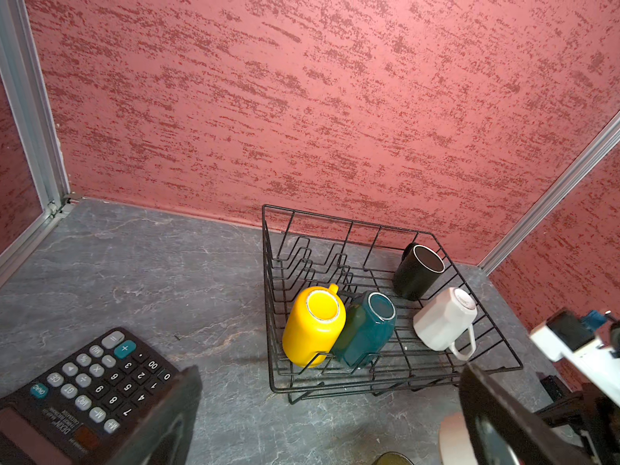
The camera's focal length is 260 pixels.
Prompt: Give me the range from the camera to the calculator.
Response: Looks like 271 mm.

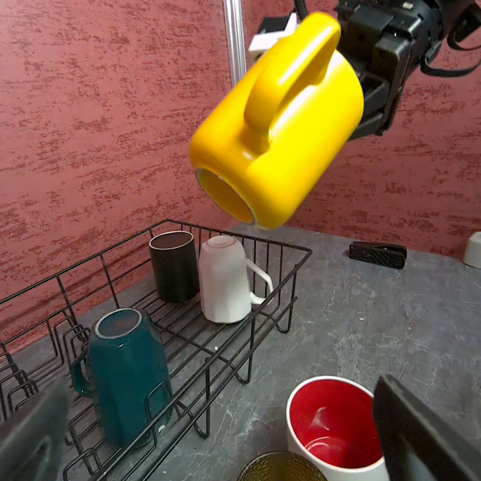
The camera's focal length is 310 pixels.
Prompt: Give me the range from the camera to the black cup located at (x=174, y=255).
Response: Looks like 518 mm.

